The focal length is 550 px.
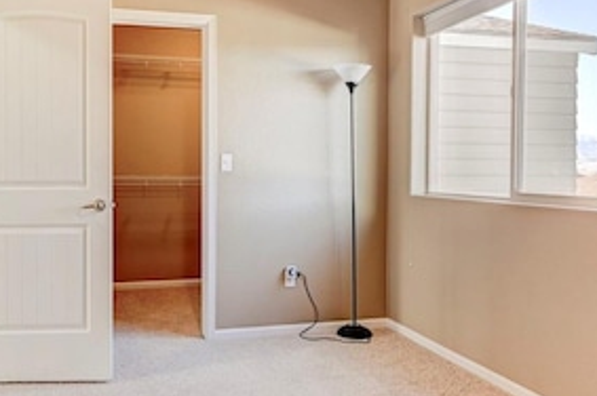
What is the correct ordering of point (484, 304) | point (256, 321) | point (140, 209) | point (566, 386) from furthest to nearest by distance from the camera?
point (140, 209), point (256, 321), point (484, 304), point (566, 386)

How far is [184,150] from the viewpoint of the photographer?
5.41 metres

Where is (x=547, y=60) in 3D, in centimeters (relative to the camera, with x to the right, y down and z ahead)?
(123, -71, 297)

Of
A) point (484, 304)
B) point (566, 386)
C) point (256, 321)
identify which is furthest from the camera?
point (256, 321)

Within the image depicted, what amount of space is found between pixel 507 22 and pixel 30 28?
259cm

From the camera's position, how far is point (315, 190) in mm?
3904

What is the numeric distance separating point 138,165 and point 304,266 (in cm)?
227

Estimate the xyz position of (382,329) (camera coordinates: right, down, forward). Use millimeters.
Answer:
(552, 919, 4062)

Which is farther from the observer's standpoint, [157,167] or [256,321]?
[157,167]

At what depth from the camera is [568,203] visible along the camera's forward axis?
8.98ft

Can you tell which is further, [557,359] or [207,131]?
[207,131]

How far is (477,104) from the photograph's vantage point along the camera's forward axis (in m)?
3.51

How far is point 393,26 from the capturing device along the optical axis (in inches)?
157

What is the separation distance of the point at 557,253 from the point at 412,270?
122 cm

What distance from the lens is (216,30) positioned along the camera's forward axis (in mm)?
3560

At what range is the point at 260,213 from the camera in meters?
3.76

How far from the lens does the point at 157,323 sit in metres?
4.05

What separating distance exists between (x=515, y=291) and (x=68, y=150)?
2.41 m

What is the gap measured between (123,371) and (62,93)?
1.58m

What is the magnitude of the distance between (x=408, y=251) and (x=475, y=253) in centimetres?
66

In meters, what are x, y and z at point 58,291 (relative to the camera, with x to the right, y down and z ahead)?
(-1.28, 0.49, 2.78)

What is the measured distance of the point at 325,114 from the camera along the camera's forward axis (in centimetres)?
391

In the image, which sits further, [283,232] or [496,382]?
[283,232]
